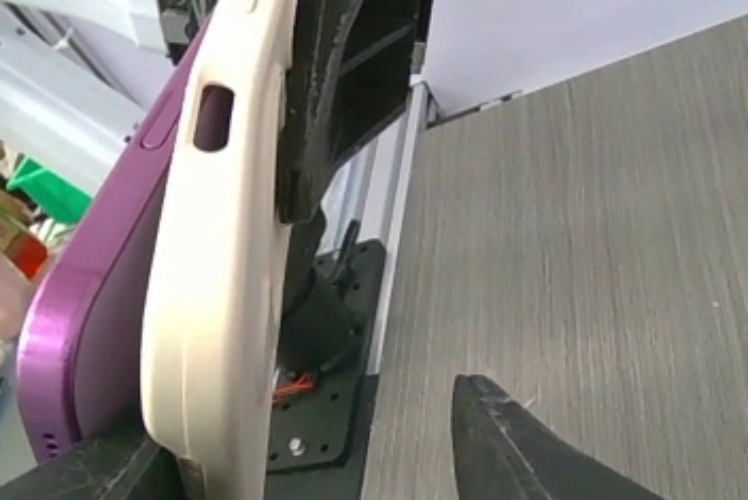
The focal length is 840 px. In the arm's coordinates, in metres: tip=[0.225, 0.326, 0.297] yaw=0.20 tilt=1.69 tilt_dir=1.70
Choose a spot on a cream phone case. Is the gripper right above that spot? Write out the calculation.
Cream phone case: pixel (213, 301)
Where the gripper would land: (331, 389)
Offset right in the image ≈ 0.009 m, after correcting for the viewing angle (in raw pixels, the point is left of the landing spot)
Offset up in the image ≈ -0.025 m, after correcting for the viewing angle (in raw pixels, the point is above the landing spot)
Image right, in the arm's axes = (cos(yaw), sin(yaw)) = (cos(0.20), sin(0.20)) = (0.980, 0.199)
Image up, in the arm's axes = (-sin(yaw), cos(yaw)) = (-0.199, 0.980)
Move = offset right × image right + offset up × image up = 0.009 × (0.980, 0.199) + (-0.025) × (-0.199, 0.980) = (0.014, -0.023) m
Goal = tip + move = (0.225, 0.326) + (0.014, -0.023) = (0.239, 0.303) m
Length of the move = √(0.014² + (-0.023)²) = 0.027 m
Lined up (within 0.02 m)? 0.027 ≥ 0.02, so no
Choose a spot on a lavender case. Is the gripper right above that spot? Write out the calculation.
Lavender case: pixel (81, 330)
Where the gripper would land: (331, 389)
Offset right in the image ≈ -0.006 m
Offset up in the image ≈ -0.028 m, after correcting for the viewing angle (in raw pixels, the point is above the landing spot)
Image right, in the arm's axes = (cos(yaw), sin(yaw)) = (cos(0.20), sin(0.20)) = (0.980, 0.199)
Image up, in the arm's axes = (-sin(yaw), cos(yaw)) = (-0.199, 0.980)
Move = offset right × image right + offset up × image up = -0.006 × (0.980, 0.199) + (-0.028) × (-0.199, 0.980) = (0.000, -0.029) m
Goal = tip + move = (0.225, 0.326) + (0.000, -0.029) = (0.225, 0.297) m
Length of the move = √(0.000² + (-0.029)²) = 0.029 m
Lined up (within 0.02 m)? 0.029 ≥ 0.02, so no
